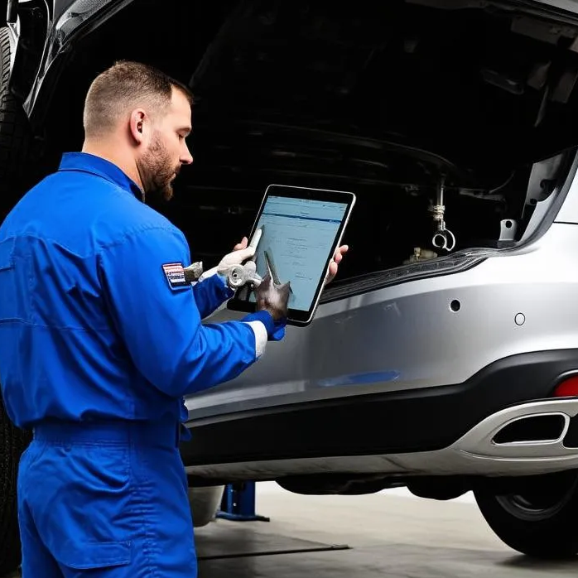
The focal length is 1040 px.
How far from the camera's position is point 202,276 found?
205cm

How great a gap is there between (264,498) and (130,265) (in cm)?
674

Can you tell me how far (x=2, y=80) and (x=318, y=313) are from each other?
135 centimetres

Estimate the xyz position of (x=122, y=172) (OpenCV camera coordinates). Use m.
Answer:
(-0.31, -0.22, 1.97)

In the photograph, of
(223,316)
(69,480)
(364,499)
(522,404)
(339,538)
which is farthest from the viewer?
(364,499)

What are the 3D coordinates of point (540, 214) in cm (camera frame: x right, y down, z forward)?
(62, -19, 257)

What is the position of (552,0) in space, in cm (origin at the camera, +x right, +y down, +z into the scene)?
(61, -66, 239)

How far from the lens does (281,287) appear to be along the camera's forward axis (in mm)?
2060

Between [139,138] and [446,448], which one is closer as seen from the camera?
[139,138]

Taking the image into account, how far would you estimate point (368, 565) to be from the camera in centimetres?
502

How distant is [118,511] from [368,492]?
1.70 m

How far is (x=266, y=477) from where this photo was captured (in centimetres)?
293

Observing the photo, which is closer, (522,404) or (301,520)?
(522,404)

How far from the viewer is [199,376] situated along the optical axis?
69.8 inches

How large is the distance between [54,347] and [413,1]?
3.96ft

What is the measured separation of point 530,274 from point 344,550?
11.4ft

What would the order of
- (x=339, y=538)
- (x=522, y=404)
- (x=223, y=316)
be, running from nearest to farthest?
(x=522, y=404), (x=223, y=316), (x=339, y=538)

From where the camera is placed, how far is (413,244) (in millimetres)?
3054

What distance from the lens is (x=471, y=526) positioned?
6.50 metres

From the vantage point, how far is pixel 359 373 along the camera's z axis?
2478 millimetres

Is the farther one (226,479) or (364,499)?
(364,499)

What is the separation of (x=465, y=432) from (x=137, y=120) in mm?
1018

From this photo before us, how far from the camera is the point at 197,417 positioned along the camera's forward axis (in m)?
2.90
